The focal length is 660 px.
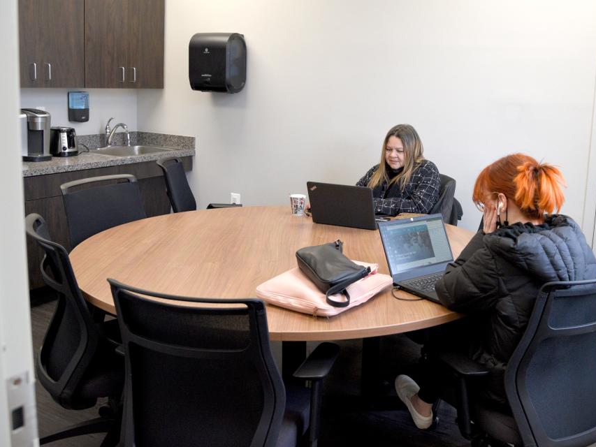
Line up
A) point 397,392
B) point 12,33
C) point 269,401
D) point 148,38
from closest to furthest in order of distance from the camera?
point 12,33 < point 269,401 < point 397,392 < point 148,38

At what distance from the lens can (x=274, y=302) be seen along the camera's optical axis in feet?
6.78

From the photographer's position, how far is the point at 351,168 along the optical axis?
462cm

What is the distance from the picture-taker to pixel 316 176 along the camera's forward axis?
480 centimetres

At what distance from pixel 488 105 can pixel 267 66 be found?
5.53 ft

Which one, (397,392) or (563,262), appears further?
(397,392)

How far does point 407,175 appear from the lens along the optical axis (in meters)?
3.73

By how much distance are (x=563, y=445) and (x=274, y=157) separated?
133 inches

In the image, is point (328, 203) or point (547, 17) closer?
point (328, 203)

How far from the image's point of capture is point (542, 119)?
12.7ft

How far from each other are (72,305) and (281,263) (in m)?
0.79

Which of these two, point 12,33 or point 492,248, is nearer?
point 12,33

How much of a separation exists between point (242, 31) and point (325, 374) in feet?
12.0

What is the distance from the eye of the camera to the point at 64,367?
223cm

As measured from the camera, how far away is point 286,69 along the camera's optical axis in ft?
15.7

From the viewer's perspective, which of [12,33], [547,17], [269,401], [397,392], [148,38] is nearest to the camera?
[12,33]

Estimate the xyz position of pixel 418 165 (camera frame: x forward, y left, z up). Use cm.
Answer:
(375, -69, 33)

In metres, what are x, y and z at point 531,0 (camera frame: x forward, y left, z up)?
(3.79, -1.35, 1.29)

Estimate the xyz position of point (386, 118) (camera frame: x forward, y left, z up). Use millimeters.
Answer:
(4410, -590, 705)

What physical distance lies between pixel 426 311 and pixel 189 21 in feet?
12.4

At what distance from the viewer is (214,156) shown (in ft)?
17.3

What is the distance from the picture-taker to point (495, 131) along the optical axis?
13.2 ft

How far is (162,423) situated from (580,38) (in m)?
3.13
